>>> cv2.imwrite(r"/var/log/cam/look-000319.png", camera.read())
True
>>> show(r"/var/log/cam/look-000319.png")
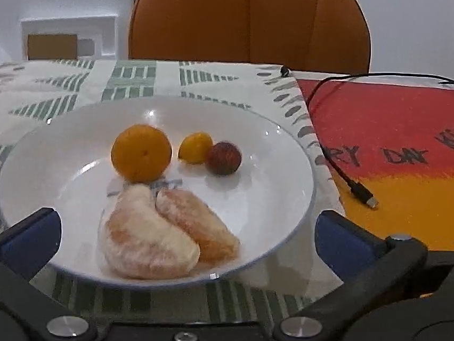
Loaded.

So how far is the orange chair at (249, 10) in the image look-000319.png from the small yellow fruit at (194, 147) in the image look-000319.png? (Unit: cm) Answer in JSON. {"answer_cm": 56}
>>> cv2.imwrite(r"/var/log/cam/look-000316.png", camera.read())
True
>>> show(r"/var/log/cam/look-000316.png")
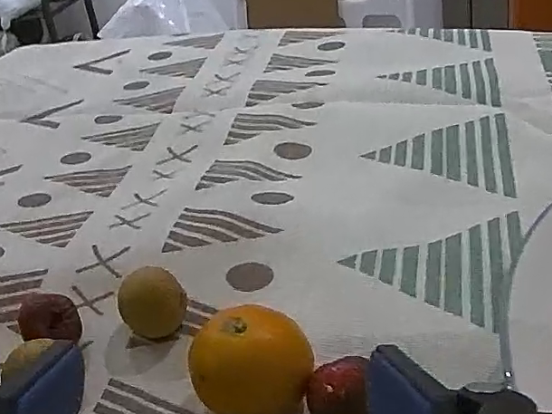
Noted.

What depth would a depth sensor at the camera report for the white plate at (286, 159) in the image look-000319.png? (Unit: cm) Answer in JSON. {"answer_cm": 27}
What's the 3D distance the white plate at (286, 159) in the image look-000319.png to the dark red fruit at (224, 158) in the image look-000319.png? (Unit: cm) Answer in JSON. {"answer_cm": 5}
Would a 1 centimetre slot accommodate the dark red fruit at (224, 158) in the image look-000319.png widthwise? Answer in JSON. {"answer": false}
